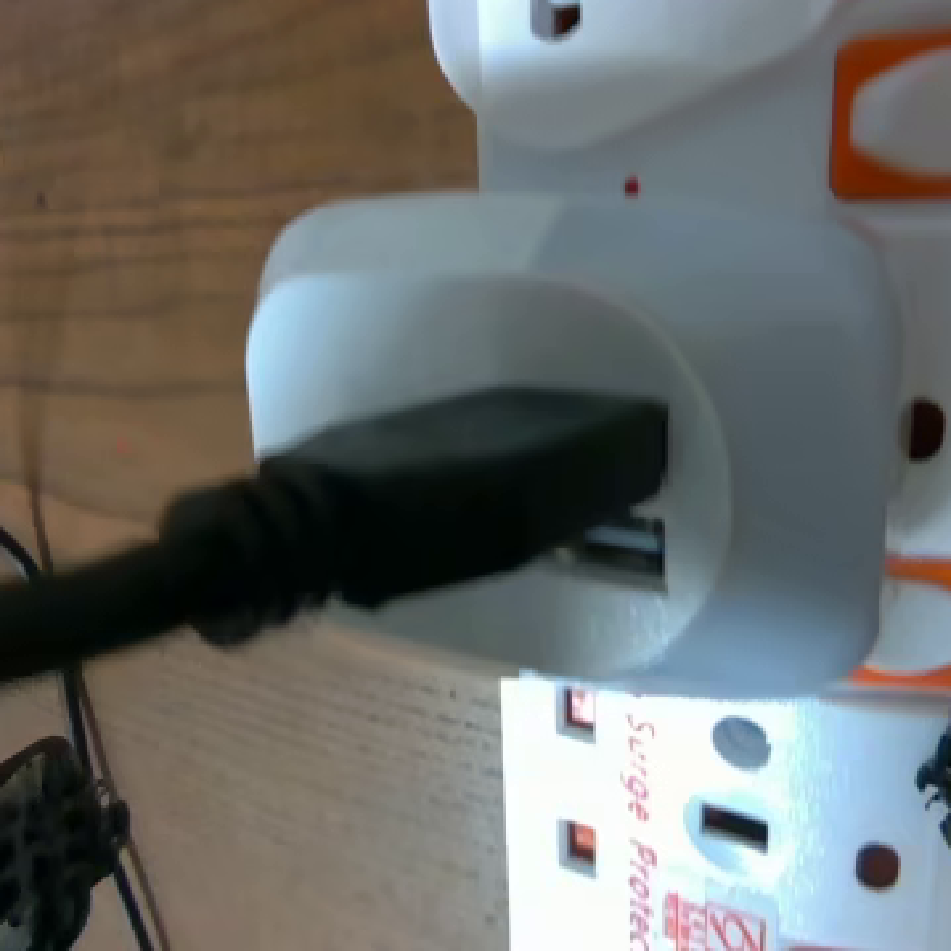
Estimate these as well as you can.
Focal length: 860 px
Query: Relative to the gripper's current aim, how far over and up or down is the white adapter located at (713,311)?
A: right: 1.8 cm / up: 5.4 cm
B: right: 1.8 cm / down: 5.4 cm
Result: A
